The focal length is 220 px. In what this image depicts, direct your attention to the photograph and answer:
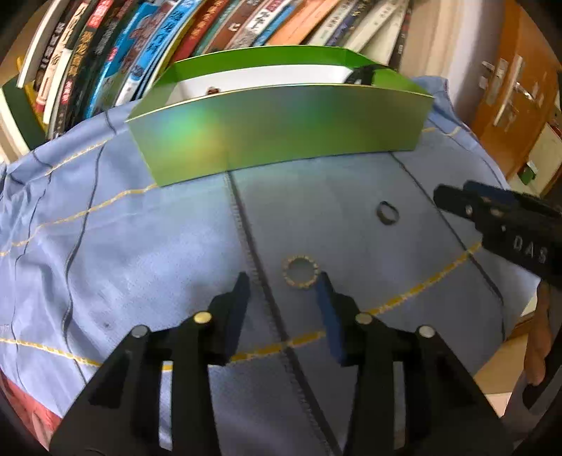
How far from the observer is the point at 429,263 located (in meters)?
0.134

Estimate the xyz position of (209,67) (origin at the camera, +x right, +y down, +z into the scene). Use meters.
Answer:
(-0.106, -0.232, 0.247)

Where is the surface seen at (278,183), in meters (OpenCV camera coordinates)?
(-0.002, -0.033, 0.174)

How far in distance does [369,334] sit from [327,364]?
52mm

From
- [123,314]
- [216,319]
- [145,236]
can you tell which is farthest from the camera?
[145,236]

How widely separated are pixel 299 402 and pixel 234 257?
0.100m

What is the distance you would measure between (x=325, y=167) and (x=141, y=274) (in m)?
0.173

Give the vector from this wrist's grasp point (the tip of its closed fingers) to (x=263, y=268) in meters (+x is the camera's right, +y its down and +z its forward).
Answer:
(-0.011, -0.006, 0.005)

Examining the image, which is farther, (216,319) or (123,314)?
(123,314)

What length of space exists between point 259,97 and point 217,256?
0.112 meters

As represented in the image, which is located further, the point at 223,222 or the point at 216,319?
the point at 223,222

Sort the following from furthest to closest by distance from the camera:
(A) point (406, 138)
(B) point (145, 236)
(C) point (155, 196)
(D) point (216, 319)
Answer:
(A) point (406, 138) > (C) point (155, 196) > (B) point (145, 236) > (D) point (216, 319)

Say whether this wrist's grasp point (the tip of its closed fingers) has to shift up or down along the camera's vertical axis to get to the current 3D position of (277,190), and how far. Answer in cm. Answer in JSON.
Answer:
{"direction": "up", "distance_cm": 6.0}

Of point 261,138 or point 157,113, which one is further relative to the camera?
point 261,138

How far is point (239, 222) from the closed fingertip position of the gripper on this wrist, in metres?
0.051

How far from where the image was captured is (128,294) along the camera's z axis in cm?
11.8

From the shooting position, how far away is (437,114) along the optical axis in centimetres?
26.7

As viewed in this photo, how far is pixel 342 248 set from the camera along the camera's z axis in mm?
143

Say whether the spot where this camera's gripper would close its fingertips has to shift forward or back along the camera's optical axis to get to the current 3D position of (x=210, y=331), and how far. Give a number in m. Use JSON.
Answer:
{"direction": "back", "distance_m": 0.058}

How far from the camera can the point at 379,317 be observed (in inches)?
4.55

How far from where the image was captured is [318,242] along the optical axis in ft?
0.476

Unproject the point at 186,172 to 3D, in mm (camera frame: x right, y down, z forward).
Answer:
(-80, -44, 168)

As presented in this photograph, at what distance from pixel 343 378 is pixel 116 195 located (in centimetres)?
24.8

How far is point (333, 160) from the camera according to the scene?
191 millimetres

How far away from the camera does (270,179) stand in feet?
0.577

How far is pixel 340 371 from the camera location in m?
0.098

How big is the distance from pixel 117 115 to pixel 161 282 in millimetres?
281
